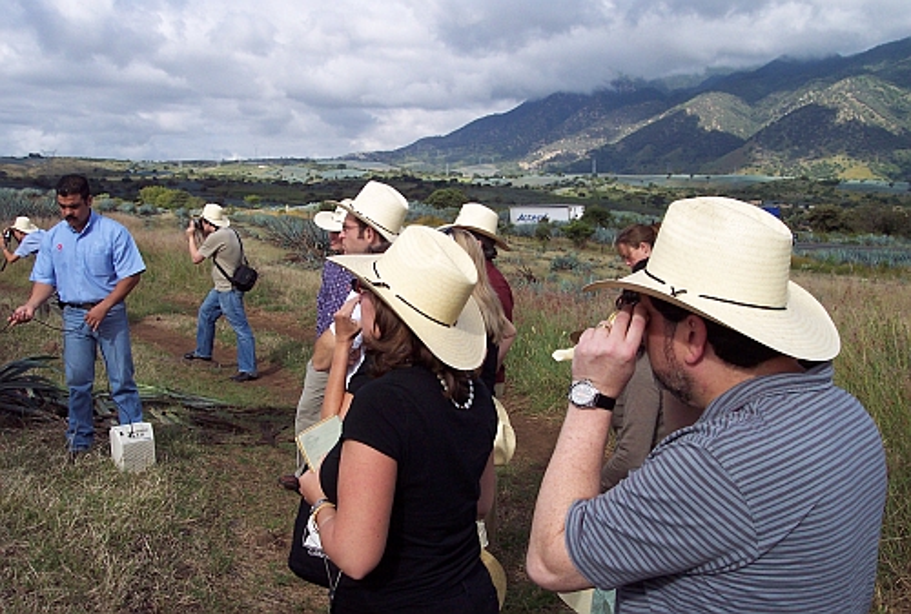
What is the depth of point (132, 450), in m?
5.309
